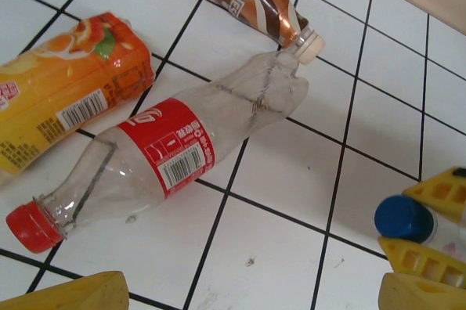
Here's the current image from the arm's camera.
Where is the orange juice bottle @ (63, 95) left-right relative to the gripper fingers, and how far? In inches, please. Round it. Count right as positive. -5
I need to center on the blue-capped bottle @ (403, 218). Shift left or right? right
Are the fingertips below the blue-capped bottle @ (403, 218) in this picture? yes
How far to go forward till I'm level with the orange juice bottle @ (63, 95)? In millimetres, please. 130
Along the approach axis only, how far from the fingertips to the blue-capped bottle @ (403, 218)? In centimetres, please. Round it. 9
